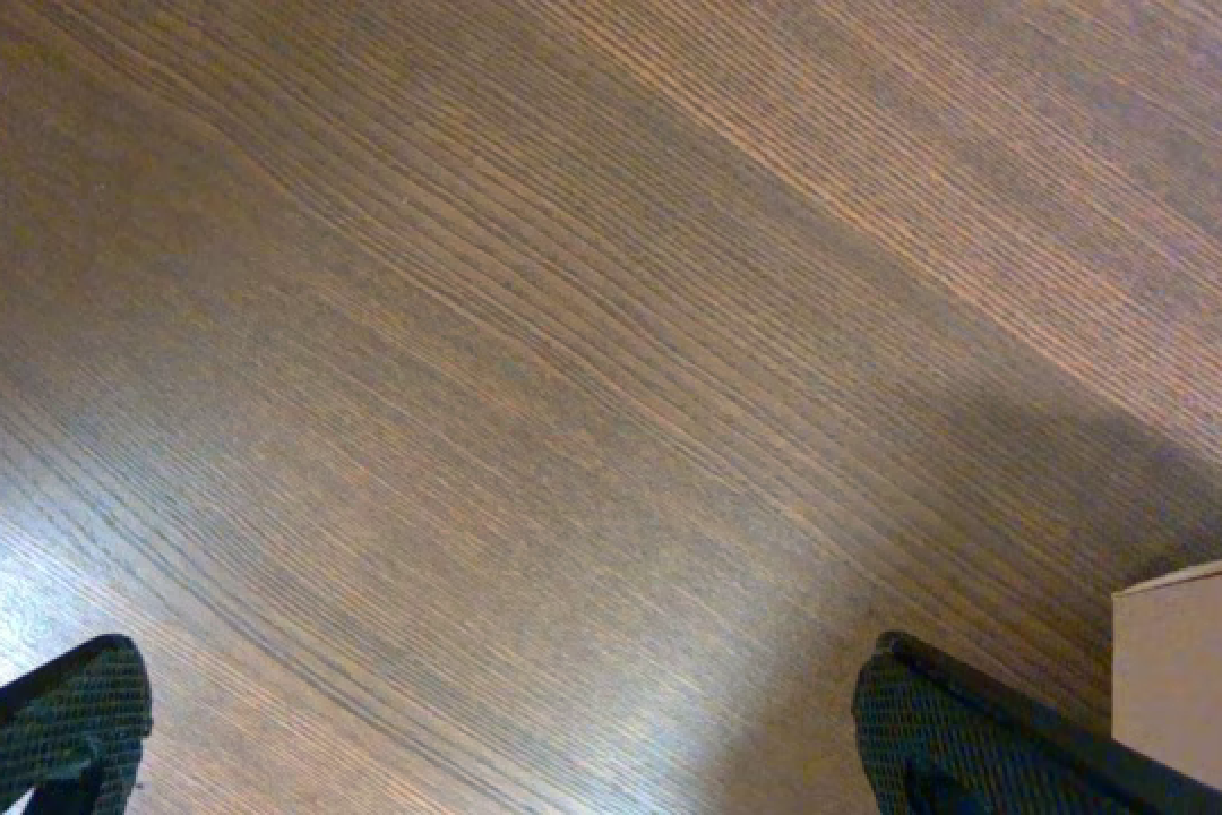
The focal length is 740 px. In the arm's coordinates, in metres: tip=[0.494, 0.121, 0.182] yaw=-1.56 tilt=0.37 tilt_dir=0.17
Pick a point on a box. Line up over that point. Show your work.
Box: pixel (1175, 614)
Going straight down, the gripper lands at: (544, 449)
Gap right in the picture ≈ 0.212 m
Gap up in the picture ≈ -0.045 m
Picture right, in the arm's axes = (cos(yaw), sin(yaw)) = (cos(-1.56), sin(-1.56)) = (0.011, -1.000)
Picture up, in the arm's axes = (-sin(yaw), cos(yaw)) = (1.000, 0.011)
Move = gap right · picture right + gap up · picture up = 0.212 · (0.011, -1.000) + (-0.045) · (1.000, 0.011) = (-0.043, -0.212) m
Goal = tip + move = (0.494, 0.121) + (-0.043, -0.212) = (0.451, -0.091) m
Distance to move = √((-0.043)² + (-0.212)²) = 0.216 m
Lined up before the move (within 0.02 m)? 0.216 ≥ 0.02, so no
